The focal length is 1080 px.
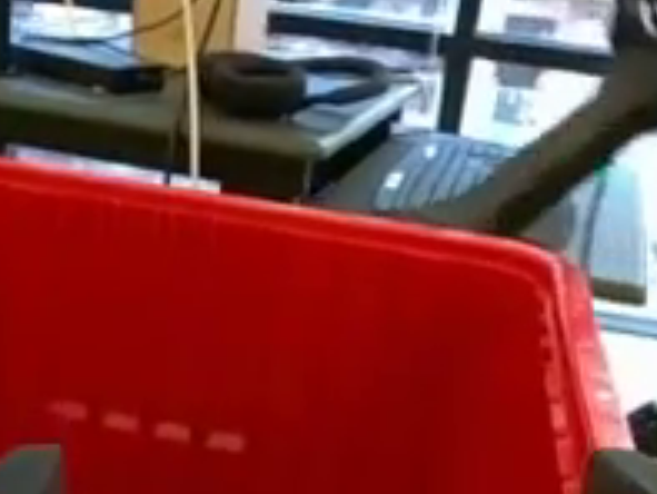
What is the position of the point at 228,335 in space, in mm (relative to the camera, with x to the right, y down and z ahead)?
(-57, 50, 600)

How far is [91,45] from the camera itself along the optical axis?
1335mm

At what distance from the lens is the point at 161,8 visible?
1.30 m

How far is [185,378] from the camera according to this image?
60.8 cm

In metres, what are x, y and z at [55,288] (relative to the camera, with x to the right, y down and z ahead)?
(-0.156, 0.024, 0.603)

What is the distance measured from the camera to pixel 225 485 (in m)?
0.62

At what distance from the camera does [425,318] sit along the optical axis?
58.5 cm

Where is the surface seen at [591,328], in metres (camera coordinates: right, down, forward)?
(0.116, 0.037, 0.493)

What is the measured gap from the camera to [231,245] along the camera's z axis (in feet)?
1.93

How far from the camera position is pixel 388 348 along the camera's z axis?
59.1 cm

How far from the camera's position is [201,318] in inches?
23.59

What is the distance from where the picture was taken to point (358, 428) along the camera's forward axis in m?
0.60
